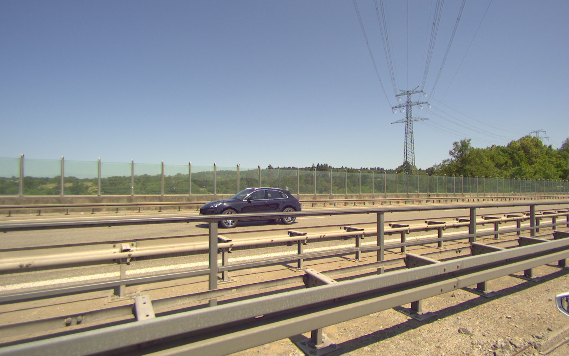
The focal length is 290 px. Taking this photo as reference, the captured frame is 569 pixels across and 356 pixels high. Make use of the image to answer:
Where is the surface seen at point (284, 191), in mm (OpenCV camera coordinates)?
(-94, 554, 15046)

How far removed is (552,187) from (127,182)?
76202 millimetres

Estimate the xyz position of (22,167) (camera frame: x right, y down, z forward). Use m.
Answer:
(-16.01, -0.72, 17.72)

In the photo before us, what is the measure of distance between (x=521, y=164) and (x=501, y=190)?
41.9m

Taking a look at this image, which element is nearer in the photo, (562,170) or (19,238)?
(19,238)

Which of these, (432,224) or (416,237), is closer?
(432,224)

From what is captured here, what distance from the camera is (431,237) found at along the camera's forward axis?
8.19 metres

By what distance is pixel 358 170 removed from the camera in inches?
1263

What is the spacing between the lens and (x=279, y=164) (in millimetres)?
26935

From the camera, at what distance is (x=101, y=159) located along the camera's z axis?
1991 cm

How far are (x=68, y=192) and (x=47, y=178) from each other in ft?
4.46

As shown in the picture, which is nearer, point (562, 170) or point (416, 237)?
point (416, 237)

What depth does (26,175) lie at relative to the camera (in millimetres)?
18001

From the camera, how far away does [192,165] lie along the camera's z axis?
22966 mm

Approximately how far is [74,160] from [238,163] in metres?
11.5

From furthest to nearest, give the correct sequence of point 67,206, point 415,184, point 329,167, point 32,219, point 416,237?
point 415,184 → point 329,167 → point 67,206 → point 32,219 → point 416,237

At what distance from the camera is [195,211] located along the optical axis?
69.2ft

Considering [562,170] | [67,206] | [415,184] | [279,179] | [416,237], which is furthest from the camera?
[562,170]

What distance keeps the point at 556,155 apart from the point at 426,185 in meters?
62.7

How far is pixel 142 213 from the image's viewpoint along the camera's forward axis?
19.0m

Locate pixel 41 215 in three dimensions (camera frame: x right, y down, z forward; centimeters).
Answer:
(-1414, 198, 1685)

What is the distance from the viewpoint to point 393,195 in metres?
34.6

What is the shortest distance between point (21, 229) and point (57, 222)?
9.79 feet
